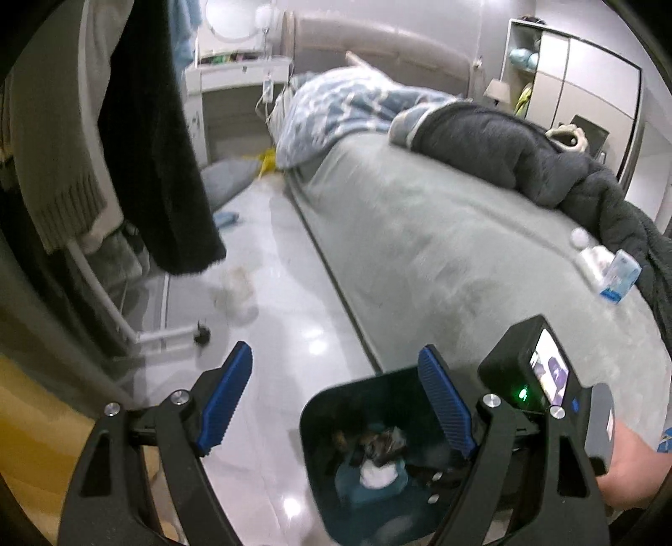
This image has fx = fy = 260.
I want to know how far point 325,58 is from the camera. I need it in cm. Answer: 110.5 cm.
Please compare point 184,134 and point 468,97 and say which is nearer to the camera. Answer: Point 184,134.
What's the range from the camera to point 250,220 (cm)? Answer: 101.6 cm.
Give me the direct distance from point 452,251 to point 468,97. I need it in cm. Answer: 217.1 cm.
